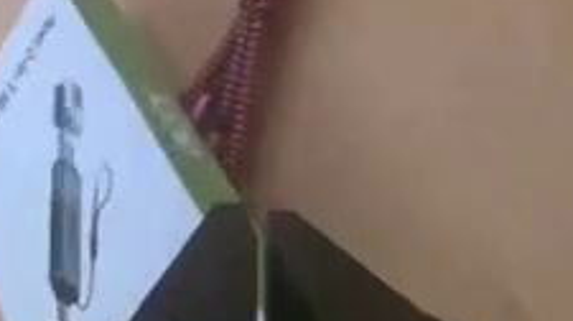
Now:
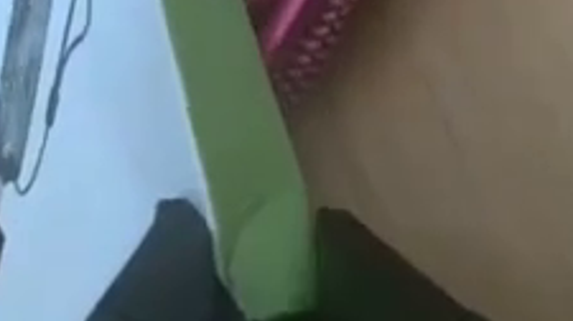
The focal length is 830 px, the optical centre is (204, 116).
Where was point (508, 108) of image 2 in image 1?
[331, 180]
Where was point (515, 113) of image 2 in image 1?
[335, 182]
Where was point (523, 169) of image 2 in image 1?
[345, 212]
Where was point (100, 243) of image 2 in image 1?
[122, 307]
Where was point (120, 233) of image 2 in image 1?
[133, 298]
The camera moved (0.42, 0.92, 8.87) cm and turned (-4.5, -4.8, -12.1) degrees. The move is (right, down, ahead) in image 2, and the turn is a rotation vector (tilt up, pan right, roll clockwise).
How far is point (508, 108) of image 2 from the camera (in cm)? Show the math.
Same point in image 1: (331, 180)
Lens distortion: small
With the camera's turn undone = (331, 180) rotated by (4.5, 4.8, 12.1) degrees = (392, 148)
Shift in x = 392 − 508 = -116 px
Pixels from centre = 392 − 204 = 188 px
Depth = (focal length × move right − pixels from centre × move ahead) ÷ shift = (830 × 0.42 − 188 × 8.87) ÷ (-116) = (348.6 − 1667.56) ÷ (-116) = -1318.96 ÷ (-116) = 11.4 cm
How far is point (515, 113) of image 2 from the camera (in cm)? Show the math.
Same point in image 1: (335, 182)
Lens distortion: small
With the camera's turn undone = (335, 182) rotated by (4.5, 4.8, 12.1) degrees = (396, 151)
Shift in x = 396 − 515 = -119 px
Pixels from centre = 396 − 204 = 192 px
Depth = (focal length × move right − pixels from centre × move ahead) ÷ shift = (830 × 0.42 − 192 × 8.87) ÷ (-119) = (348.6 − 1703.04) ÷ (-119) = -1354.44 ÷ (-119) = 11.4 cm
